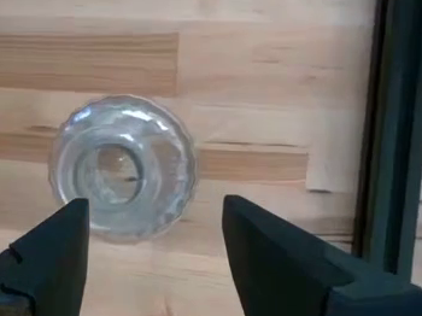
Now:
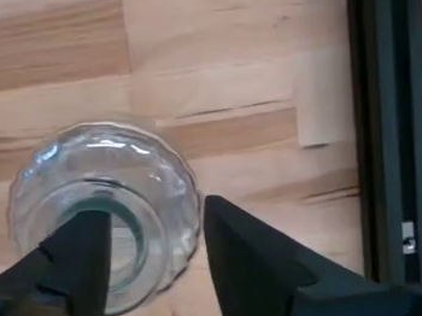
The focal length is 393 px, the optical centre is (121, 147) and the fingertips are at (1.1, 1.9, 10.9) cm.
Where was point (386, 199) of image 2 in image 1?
[372, 248]
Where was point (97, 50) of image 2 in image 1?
[150, 73]
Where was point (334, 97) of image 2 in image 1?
[344, 152]
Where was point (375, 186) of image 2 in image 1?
[365, 235]
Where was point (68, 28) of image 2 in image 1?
[132, 52]
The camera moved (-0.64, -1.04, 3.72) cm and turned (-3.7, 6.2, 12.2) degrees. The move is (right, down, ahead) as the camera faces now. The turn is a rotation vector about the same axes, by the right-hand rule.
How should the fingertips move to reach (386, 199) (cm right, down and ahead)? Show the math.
Match in image 1: (372, 248)
Lens distortion: small
Corrected for the turn = (372, 248) rotated by (3.7, -6.2, -12.2) degrees = (326, 169)
Disparity in x = 326 - 386 = -60 px
Pixels from centre = 326 - 121 = 205 px
Depth = (focal length × move right - pixels from centre × move ahead) / disparity = (393 × (-0.64) - 205 × 3.72) / (-60) = (-251.52 - 762.6) / (-60) = -1014.12 / (-60) = 16.9 cm
Right of the camera = (x - centre x) × depth / focal length = (386 - 121) × 16.9 / 393 = 11.4 cm
Down from the camera = (y - centre y) × depth / focal length = (199 - 147) × 16.9 / 393 = 2.2 cm
Offset = (right, down, depth) - fingertips = (11.4, 2.2, 16.9) - (1.1, 1.9, 10.9) = (10.3, 0.3, 6.0) cm
Would closing now pinch that exact spot? no
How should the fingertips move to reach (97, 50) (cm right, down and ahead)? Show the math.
Match in image 1: (150, 73)
Lens distortion: small
Corrected for the turn = (150, 73) rotated by (3.7, -6.2, -12.2) degrees = (89, 47)
Disparity in x = 89 - 97 = -8 px, too small to triangulate
Depth by eye ≈ 18.1 cm
Right of the camera = (x - centre x) × depth / focal length = (97 - 121) × 18.1 / 393 = -1.1 cm
Down from the camera = (y - centre y) × depth / focal length = (50 - 147) × 18.1 / 393 = -4.5 cm
Offset = (right, down, depth) - fingertips = (-1.1, -4.5, 18.1) - (1.1, 1.9, 10.9) = (-2.2, -6.4, 7.2) cm
Would closing now pinch that exact spot? no
